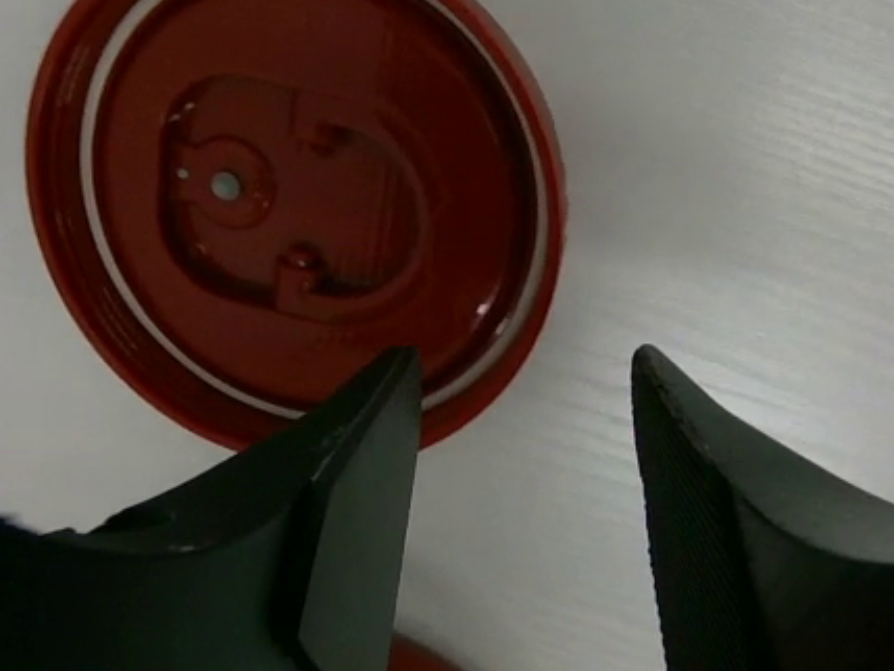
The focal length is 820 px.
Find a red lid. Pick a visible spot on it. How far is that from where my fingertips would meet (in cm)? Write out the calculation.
Where the fingertips would meet: pixel (519, 368), depth ≈ 14.9 cm
Red lid: pixel (292, 157), depth ≈ 17.6 cm
Forward = object depth − fingertip depth = 17.6 − 14.9 = 2.7 cm
Right of the fingertips ≈ -4.9 cm
Down from the fingertips ≈ -4.2 cm
Distance = √(forward² + right² + down²) = √(2.7² + (-4.9)² + (-4.2)²) = 7.0 cm
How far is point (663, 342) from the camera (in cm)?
18.0
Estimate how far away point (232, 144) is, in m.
0.176
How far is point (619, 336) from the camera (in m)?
0.181
